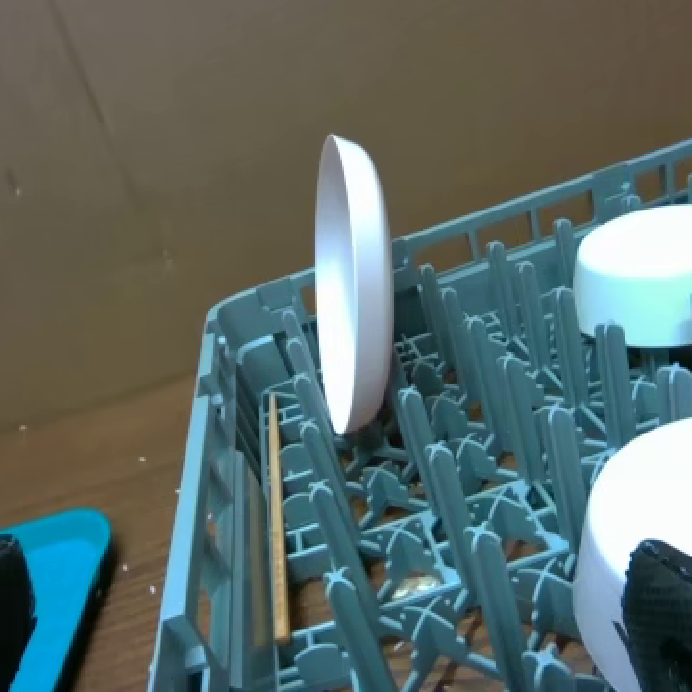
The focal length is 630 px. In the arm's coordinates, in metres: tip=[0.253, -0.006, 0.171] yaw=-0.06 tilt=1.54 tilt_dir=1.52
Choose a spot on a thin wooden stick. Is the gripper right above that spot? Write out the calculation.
Thin wooden stick: pixel (275, 510)
Where the gripper would land: below the image
Gap right in the image ≈ -0.084 m
Gap up in the image ≈ 0.216 m
Image right, in the arm's axes = (cos(yaw), sin(yaw)) = (cos(-0.06), sin(-0.06)) = (0.998, -0.060)
Image up, in the arm's axes = (-sin(yaw), cos(yaw)) = (0.060, 0.998)
Move = gap right * image right + gap up * image up = -0.084 * (0.998, -0.060) + 0.216 * (0.060, 0.998) = (-0.071, 0.221) m
New position = tip + move = (0.253, -0.006) + (-0.071, 0.221) = (0.182, 0.215) m
Distance to move = sqrt((-0.071)^2 + 0.221^2) = 0.232 m
Lined up (within 0.02 m)? 0.232 >= 0.02, so no
